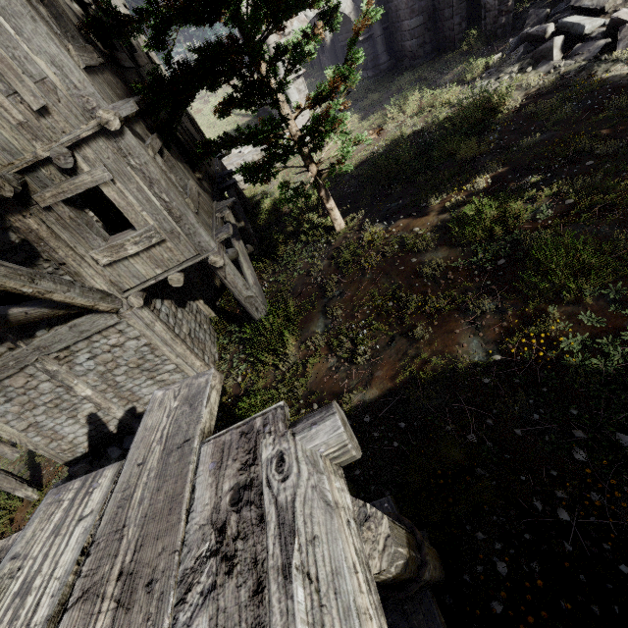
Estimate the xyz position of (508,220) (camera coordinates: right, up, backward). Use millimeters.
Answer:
(3993, 1921, -6438)

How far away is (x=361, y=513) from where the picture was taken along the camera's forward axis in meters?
1.92

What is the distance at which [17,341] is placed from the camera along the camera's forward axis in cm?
671

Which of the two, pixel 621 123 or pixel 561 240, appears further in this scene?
pixel 621 123

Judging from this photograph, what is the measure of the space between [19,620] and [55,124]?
638 centimetres

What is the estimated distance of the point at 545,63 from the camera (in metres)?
9.45

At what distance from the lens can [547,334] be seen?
4559 millimetres

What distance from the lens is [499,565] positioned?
3.43 metres

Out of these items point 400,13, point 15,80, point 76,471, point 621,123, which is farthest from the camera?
point 400,13

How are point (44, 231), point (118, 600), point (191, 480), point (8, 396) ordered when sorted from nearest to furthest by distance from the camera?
point (118, 600)
point (191, 480)
point (44, 231)
point (8, 396)

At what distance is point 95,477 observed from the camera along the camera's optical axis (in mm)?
1774

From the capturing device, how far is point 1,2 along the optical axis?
415 centimetres

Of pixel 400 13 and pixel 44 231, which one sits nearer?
pixel 44 231

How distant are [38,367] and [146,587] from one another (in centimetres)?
822

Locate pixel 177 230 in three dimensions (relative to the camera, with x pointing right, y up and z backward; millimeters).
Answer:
(-2784, 1706, -6387)

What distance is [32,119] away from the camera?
16.0 ft

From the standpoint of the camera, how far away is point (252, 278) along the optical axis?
29.2 feet

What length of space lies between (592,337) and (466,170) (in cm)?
569

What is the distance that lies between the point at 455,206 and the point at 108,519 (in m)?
7.90

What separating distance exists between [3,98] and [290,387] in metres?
6.69

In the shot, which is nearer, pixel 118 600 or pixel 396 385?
pixel 118 600

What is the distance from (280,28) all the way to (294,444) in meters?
8.86

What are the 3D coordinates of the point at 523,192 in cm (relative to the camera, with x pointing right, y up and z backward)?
(446, 258, -668)
